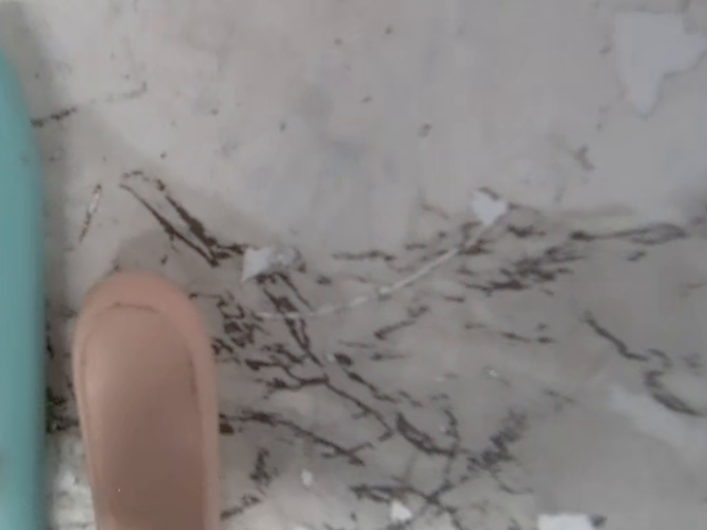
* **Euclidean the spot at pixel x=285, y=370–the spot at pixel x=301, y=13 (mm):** 55
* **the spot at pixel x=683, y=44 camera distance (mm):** 131
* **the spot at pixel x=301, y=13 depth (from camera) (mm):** 113
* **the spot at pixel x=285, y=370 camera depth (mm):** 122
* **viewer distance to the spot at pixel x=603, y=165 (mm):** 131
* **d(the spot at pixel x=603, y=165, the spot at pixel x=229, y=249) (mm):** 62
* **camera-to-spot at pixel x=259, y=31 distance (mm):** 112
